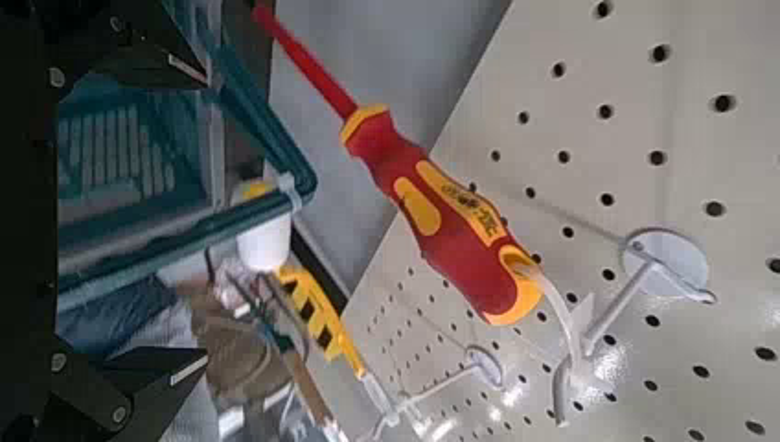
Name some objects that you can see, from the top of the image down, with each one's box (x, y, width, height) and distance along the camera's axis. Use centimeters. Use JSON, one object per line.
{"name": "white pegboard", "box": [344, 0, 436, 442], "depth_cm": 18.2}
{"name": "red and yellow screwdriver", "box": [252, 4, 291, 322], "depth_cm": 13.5}
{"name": "white plastic bottle", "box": [232, 179, 60, 94], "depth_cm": 30.8}
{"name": "white pegboard hook", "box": [552, 230, 164, 197], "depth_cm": 17.9}
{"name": "white pegboard hook", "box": [359, 346, 145, 96], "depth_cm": 31.1}

